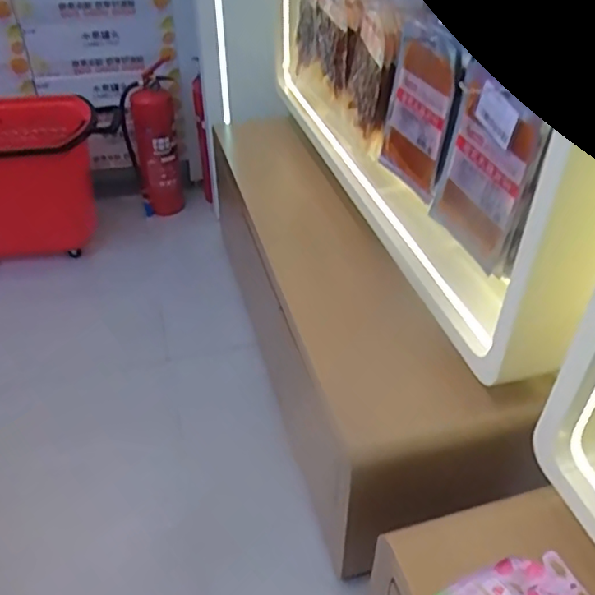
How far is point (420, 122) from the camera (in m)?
0.987
